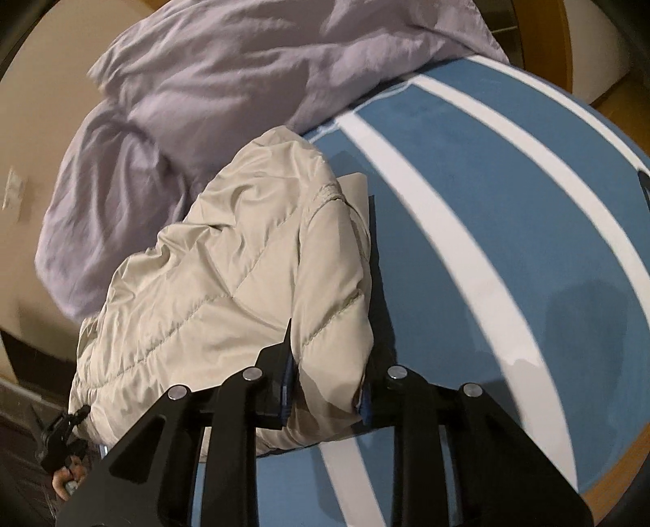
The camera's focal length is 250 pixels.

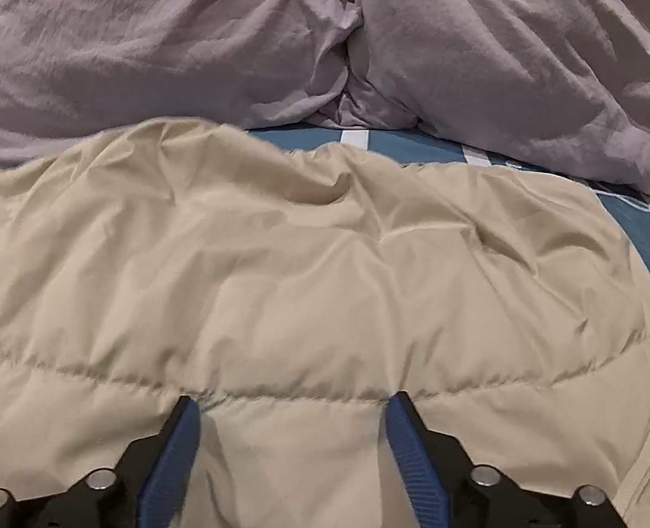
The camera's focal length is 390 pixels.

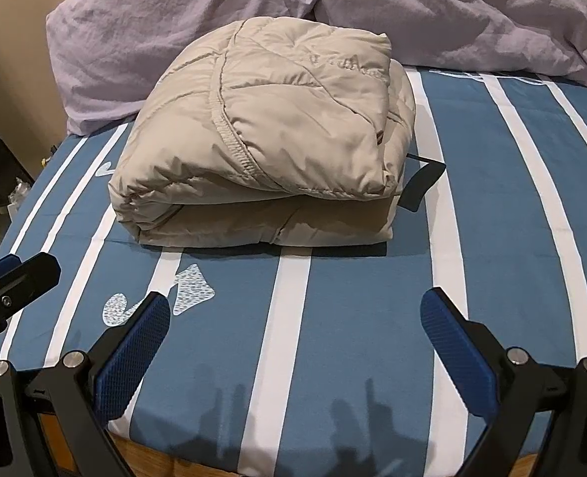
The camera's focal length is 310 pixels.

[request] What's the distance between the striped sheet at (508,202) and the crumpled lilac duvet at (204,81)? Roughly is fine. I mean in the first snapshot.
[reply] That's roughly 373 millimetres.
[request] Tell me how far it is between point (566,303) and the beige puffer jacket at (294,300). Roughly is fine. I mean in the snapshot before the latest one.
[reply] The distance is about 115 millimetres.
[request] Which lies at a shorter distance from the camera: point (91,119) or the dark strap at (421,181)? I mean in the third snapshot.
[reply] the dark strap at (421,181)
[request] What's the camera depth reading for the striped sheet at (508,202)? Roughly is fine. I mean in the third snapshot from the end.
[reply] 151 millimetres, roughly.
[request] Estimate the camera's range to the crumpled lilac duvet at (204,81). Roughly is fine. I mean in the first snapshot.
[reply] 239 millimetres.
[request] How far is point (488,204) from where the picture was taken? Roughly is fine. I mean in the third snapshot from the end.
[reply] 160 millimetres, roughly.
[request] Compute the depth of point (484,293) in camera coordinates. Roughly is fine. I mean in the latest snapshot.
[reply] That's 212 millimetres.
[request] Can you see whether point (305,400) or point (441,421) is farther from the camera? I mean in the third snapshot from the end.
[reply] The farther one is point (305,400).
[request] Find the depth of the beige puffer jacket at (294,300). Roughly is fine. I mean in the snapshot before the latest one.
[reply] The camera is 135 millimetres from the beige puffer jacket at (294,300).
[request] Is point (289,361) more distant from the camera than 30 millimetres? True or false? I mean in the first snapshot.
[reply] True
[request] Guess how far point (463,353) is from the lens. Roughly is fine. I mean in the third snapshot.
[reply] The camera is 77 millimetres from point (463,353).
